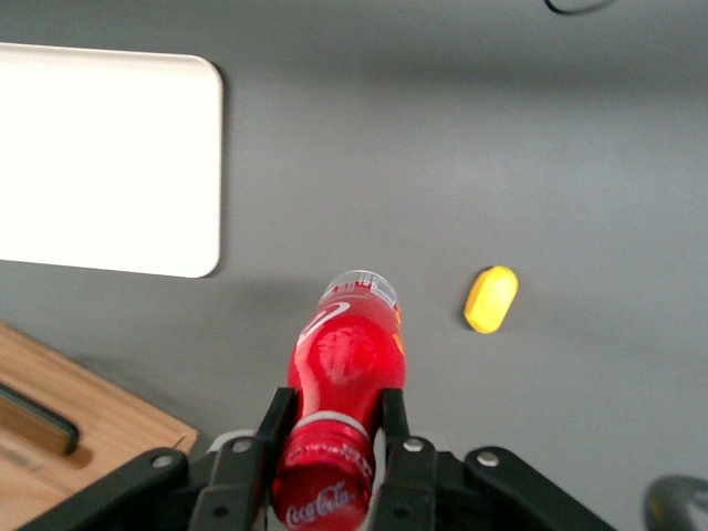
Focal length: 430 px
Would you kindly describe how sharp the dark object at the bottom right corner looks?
Rather blurry

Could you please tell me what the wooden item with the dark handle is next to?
It is next to the black gripper, at its left side.

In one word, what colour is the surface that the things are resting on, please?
Grey

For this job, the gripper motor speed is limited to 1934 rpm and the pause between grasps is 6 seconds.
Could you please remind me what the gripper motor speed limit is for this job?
1934 rpm

From the camera, how far is pixel 396,21?
480 mm.

